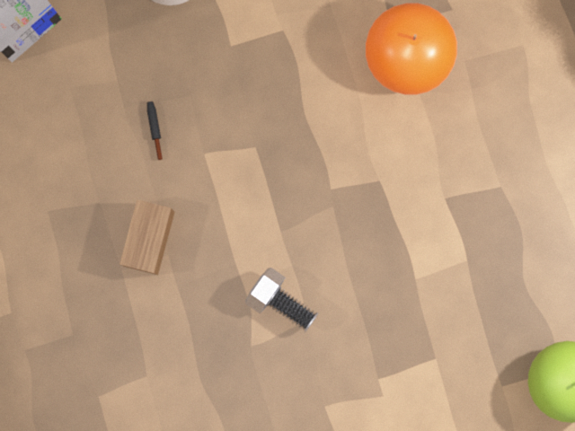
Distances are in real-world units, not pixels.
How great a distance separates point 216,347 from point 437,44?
0.302m

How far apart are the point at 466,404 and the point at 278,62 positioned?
12.64 inches

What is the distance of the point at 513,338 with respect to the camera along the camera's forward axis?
1028 millimetres

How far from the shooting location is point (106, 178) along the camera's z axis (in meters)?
1.050

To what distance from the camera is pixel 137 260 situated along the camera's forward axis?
3.329 ft

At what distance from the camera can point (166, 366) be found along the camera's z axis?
1.032 m

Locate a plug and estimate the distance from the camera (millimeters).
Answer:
(154, 127), 1046 millimeters

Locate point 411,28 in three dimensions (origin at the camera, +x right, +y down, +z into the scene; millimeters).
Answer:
(97, -146, 989)

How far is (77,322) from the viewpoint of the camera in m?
1.038

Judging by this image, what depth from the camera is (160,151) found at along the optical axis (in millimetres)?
1046

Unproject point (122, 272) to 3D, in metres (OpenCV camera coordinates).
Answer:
(-0.136, 0.047, 1.041)

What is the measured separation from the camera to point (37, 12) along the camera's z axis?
1.011 meters

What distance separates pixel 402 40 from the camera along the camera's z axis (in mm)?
988

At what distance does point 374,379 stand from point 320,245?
0.117 metres

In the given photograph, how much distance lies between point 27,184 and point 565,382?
1.517ft

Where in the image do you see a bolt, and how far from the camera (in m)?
(278, 299), 1.013 m

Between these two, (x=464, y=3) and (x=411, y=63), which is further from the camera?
(x=464, y=3)

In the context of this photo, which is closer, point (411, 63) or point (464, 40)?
point (411, 63)
